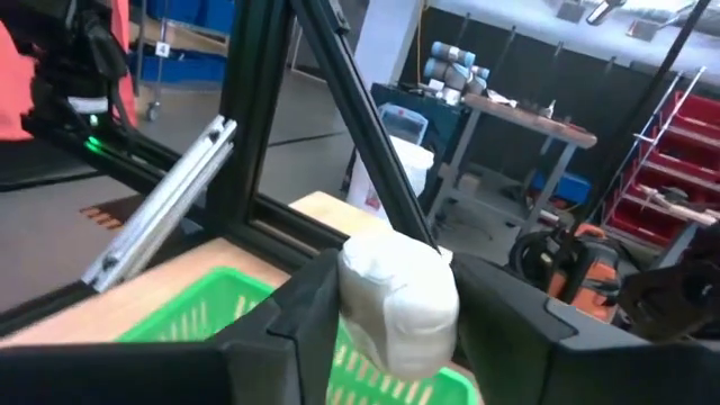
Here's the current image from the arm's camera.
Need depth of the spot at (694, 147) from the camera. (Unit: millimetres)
roughly 3032 mm
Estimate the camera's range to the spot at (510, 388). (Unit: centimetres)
roughly 7.0 cm
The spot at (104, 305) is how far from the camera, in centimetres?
roughly 22.8 cm
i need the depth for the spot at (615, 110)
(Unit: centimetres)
roughly 360.1 cm
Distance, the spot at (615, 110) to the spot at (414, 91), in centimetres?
roughly 256.4 cm
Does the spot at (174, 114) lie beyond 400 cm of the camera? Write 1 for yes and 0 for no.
0
